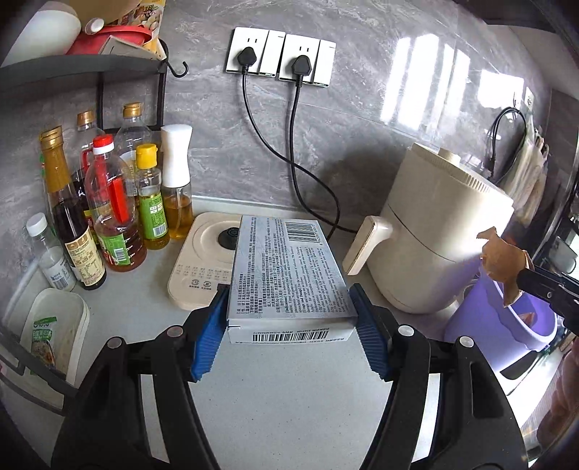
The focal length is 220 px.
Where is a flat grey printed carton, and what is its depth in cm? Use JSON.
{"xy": [285, 274], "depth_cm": 12.1}
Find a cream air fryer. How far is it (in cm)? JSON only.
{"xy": [441, 246], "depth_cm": 25.8}
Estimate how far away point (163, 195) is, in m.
0.339
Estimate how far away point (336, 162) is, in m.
0.414
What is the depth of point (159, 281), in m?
0.305
